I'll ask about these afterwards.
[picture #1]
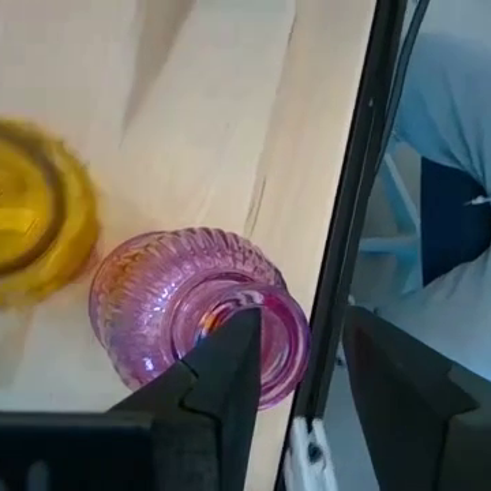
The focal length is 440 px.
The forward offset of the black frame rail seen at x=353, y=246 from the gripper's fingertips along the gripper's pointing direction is 5 inches.
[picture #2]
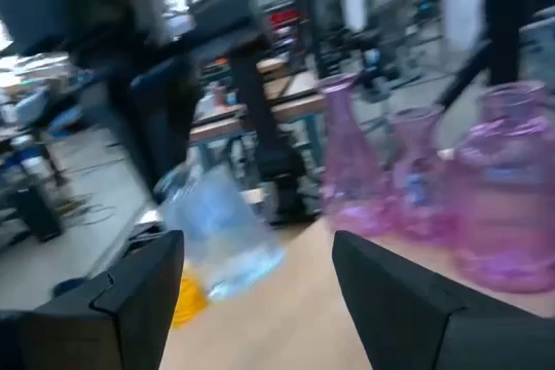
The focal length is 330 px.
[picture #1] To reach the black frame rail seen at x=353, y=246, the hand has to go right.
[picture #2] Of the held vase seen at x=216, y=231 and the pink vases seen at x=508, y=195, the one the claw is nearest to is the held vase.
